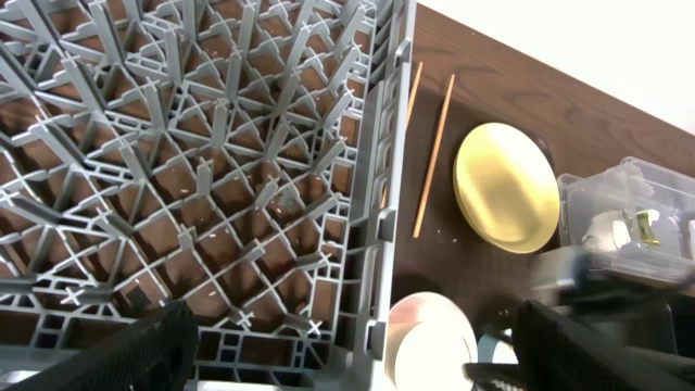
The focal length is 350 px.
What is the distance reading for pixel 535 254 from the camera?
49.4 cm

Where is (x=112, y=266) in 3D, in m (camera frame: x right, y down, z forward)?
(-0.200, 0.059, 0.294)

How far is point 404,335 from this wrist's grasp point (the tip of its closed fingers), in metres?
0.230

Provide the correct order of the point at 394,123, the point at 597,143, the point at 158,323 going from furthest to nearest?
1. the point at 597,143
2. the point at 394,123
3. the point at 158,323

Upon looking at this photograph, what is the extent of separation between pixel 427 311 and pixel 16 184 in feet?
1.245

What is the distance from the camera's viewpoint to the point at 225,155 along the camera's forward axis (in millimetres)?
354

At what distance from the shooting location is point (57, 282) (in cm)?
27.5

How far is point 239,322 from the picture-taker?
1.034 feet

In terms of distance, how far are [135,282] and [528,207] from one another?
1.598ft

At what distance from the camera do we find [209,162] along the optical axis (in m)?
0.268

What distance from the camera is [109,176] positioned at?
12.09 inches

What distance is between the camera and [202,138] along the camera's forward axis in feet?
1.137

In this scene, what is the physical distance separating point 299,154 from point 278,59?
11.5 centimetres

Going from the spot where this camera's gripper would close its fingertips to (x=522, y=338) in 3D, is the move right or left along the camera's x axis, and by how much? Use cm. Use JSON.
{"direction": "right", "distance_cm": 4.6}

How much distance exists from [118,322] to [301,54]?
0.326 m

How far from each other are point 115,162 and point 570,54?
26.86 inches

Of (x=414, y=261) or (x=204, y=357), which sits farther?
(x=414, y=261)

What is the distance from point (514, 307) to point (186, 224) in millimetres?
406

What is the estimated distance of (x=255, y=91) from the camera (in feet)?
1.251

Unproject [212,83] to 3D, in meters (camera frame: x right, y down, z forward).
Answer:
(-0.144, -0.118, 0.367)

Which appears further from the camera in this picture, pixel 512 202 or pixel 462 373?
pixel 512 202

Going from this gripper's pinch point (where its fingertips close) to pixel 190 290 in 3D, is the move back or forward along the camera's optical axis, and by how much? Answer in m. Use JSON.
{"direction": "forward", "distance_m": 0.216}

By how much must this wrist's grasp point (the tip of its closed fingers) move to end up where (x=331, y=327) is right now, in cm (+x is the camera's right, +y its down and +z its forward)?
(-1.7, 9.6, 25.3)

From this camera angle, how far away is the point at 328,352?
0.342m

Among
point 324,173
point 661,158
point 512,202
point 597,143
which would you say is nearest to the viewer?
point 324,173

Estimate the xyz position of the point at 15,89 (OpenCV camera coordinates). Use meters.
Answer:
(-0.280, -0.089, 0.292)
